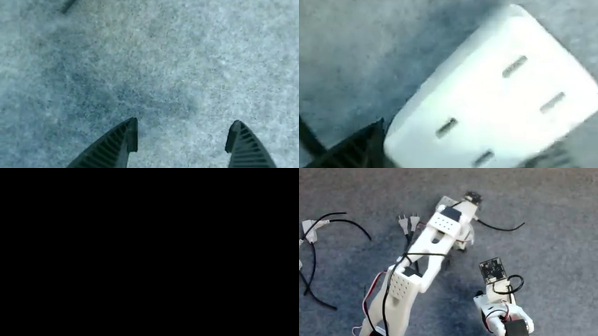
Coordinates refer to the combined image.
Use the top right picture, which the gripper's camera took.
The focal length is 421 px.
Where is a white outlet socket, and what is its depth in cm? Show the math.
Position in the image: (494, 106)
Edges: (436, 68), (523, 161)
Apparent size = √((523 - 436)² + (161 - 68)²) = 127 px
Actual size ≈ 3.0 cm
Distance from the camera = focal length × actual size / apparent size = 421 × 3.0 / 127 = 9.9 cm
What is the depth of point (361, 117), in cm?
11.7
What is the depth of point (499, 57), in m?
0.09
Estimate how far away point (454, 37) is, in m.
0.10
